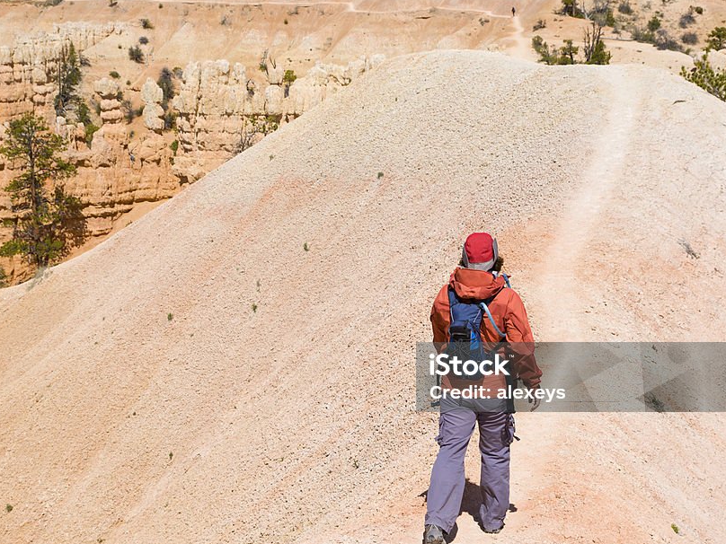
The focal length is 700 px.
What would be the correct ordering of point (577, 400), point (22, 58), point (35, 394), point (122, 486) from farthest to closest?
point (22, 58), point (35, 394), point (122, 486), point (577, 400)

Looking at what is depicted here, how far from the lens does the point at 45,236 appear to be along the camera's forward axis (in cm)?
3916

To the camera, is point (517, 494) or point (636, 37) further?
point (636, 37)

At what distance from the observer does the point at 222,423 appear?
16.7m

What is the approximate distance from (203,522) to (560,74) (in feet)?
54.6

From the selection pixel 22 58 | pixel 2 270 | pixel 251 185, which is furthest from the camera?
pixel 22 58

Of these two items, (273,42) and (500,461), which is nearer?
(500,461)

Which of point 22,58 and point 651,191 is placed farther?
point 22,58

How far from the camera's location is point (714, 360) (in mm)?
11945

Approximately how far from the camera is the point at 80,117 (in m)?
54.5

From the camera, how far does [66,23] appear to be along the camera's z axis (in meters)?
65.6

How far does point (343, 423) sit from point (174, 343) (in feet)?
31.4

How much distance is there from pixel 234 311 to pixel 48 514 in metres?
7.35

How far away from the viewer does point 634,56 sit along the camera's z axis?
165 feet

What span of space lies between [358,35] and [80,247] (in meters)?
34.6

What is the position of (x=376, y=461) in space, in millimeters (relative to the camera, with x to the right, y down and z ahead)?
(212, 2968, 10935)

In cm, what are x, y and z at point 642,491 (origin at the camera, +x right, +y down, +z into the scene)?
(331, 261, 848)

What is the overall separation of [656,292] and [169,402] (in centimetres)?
1256

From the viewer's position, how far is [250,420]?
621 inches

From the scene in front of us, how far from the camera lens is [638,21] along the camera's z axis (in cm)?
6141

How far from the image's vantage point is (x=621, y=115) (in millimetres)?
18620

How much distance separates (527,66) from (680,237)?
11474 mm

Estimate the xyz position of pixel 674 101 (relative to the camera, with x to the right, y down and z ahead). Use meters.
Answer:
(8.22, -4.51, 19.00)
